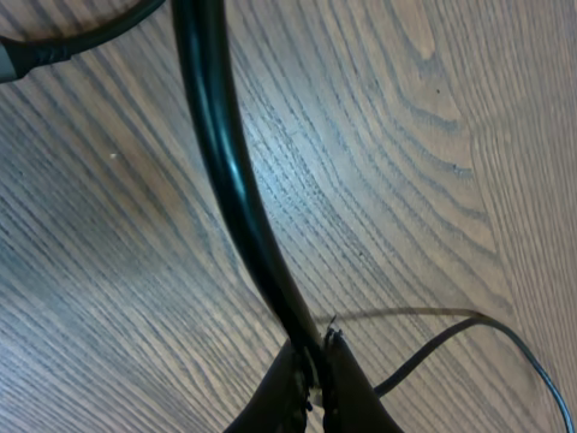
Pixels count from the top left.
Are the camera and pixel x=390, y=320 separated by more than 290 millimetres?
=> No
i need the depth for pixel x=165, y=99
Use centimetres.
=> 15.1 centimetres
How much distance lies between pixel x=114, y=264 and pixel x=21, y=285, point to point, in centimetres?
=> 3.3 centimetres
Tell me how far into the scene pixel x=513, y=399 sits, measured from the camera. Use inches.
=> 11.4 inches
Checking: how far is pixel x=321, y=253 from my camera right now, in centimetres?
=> 19.3 centimetres
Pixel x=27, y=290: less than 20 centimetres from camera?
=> Yes
